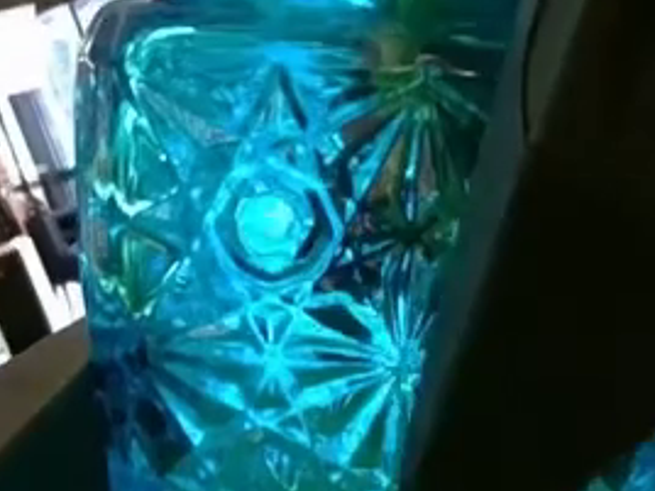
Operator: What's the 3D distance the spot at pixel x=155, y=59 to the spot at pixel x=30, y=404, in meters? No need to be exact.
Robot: 0.03 meters
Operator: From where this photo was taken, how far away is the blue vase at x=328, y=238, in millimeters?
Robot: 76 millimeters
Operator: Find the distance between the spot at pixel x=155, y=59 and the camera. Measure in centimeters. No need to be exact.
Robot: 7 centimeters
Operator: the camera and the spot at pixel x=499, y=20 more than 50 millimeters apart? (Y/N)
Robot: Y
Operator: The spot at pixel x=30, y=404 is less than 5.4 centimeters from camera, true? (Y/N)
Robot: N
